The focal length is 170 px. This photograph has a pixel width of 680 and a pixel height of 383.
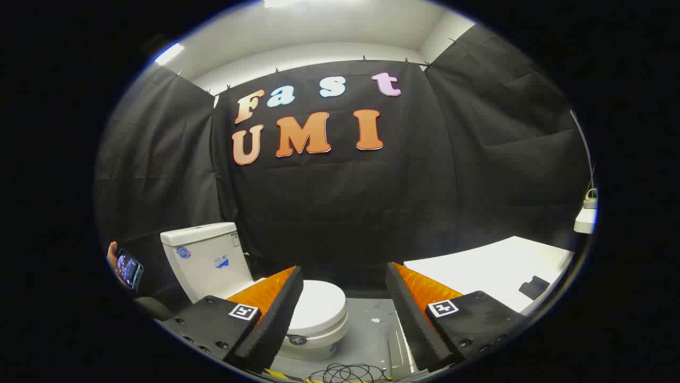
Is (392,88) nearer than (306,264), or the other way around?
(392,88)

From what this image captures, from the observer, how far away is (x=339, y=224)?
1.197 meters

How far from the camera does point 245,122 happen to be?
1.224m

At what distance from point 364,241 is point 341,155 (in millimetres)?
715

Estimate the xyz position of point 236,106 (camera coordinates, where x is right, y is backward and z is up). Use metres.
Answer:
(-1.106, -1.232, 1.031)

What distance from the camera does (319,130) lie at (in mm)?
1113

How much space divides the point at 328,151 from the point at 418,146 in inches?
24.24

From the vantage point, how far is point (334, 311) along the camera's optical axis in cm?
46.4

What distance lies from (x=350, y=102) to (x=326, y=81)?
1.112 ft

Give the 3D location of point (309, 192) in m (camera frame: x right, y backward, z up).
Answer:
(-0.247, -1.197, 0.019)

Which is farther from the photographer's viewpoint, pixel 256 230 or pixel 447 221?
pixel 256 230

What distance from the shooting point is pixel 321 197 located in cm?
118.8

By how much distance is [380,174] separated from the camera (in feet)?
3.608

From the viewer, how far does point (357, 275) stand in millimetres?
1231

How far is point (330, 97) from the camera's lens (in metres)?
1.088

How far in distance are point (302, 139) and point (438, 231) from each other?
123.2 cm
